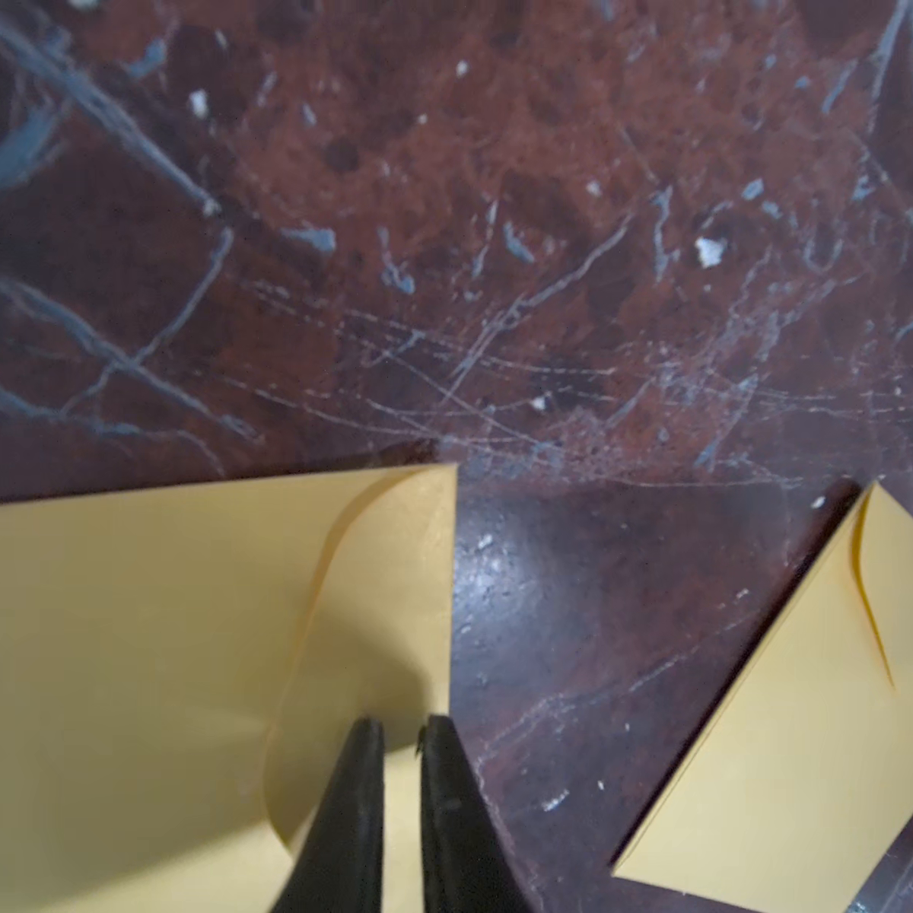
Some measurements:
> Align with the yellow envelope at (x=889, y=654): left or right? Tell me briefly.
Right!
> How far ahead along the tool axis is the yellow envelope at (x=889, y=654) from the TCP? Tell me briefly.
1.4 inches or so.
